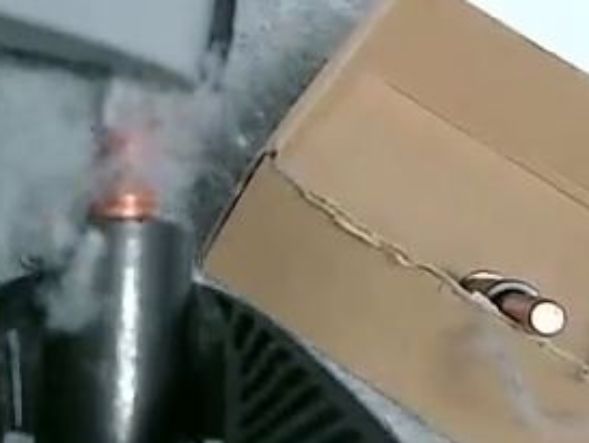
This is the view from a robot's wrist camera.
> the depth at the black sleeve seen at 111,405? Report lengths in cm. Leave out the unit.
11
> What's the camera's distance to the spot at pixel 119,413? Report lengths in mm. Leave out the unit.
107
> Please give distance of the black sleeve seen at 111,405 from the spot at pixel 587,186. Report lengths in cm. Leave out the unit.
32
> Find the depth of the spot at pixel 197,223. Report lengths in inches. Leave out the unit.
12
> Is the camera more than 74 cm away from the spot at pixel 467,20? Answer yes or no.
No.
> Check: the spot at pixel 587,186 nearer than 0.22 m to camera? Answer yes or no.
No.
